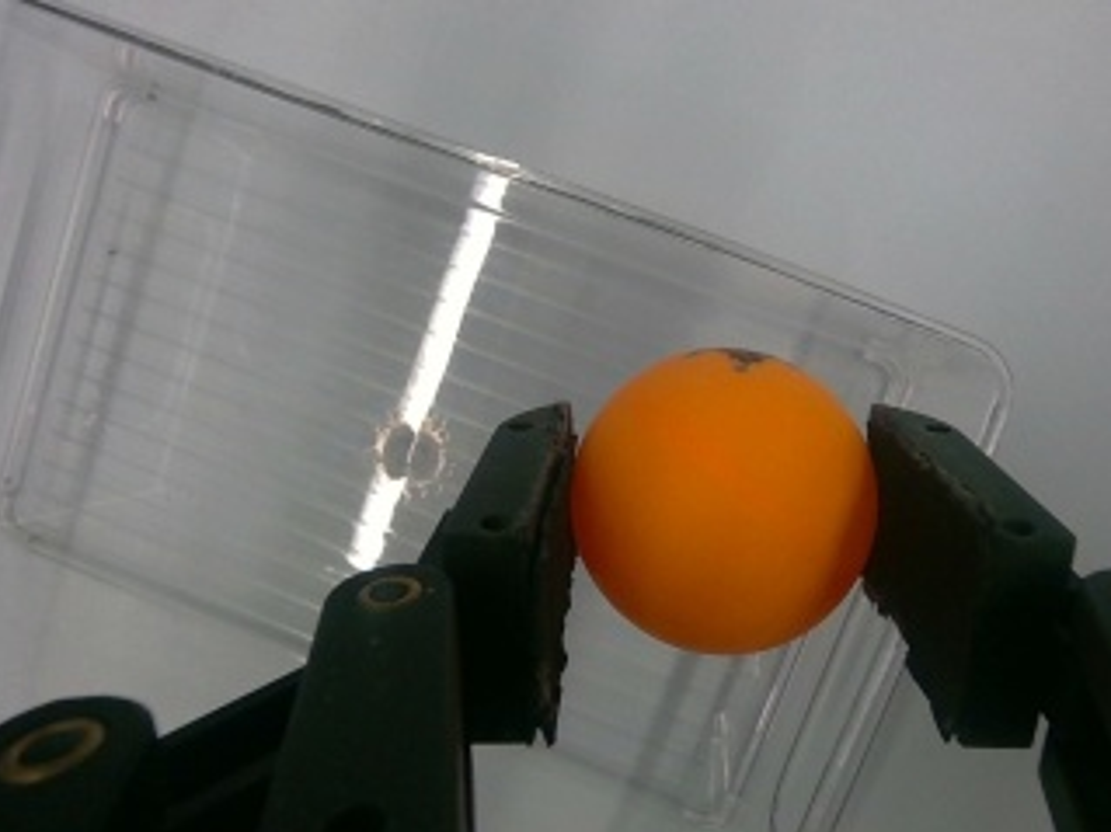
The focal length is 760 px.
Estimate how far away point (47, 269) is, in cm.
24.3
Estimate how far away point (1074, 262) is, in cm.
21.2
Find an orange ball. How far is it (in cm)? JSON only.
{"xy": [722, 503], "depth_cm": 7.7}
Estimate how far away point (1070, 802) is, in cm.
6.4
